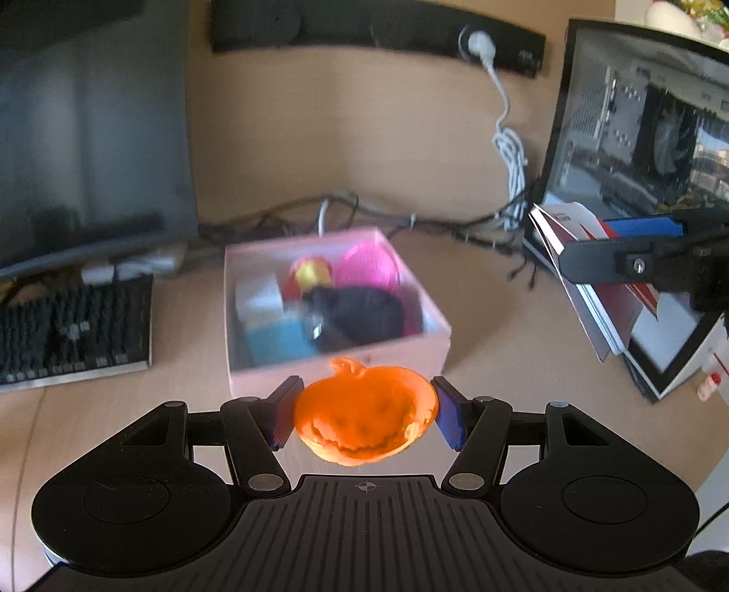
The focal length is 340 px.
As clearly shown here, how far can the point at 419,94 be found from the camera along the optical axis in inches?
17.09

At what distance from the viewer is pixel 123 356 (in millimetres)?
301

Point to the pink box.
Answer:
(304, 369)

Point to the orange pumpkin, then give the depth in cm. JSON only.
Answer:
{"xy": [362, 410], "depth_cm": 12.6}

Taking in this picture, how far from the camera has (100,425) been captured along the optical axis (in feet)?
0.83

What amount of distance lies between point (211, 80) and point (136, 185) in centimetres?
18.1

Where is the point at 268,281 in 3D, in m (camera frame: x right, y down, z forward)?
(-0.108, -0.020, 0.365)

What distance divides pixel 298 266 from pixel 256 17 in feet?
1.07

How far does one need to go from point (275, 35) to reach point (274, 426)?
1.390ft

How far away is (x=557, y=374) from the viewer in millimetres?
350

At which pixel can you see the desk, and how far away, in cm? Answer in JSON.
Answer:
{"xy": [501, 346], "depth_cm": 38.1}

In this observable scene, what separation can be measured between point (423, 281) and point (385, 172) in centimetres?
18.2

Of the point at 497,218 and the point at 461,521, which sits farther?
the point at 497,218

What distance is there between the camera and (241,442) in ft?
0.25

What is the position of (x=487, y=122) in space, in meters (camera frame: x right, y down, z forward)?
(0.196, -0.288, 0.478)

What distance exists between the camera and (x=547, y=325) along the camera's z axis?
0.41 m

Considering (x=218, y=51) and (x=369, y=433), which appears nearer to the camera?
(x=369, y=433)

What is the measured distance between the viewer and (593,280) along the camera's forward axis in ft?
0.39

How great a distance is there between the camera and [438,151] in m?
0.50

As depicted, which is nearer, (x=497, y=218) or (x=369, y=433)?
(x=369, y=433)
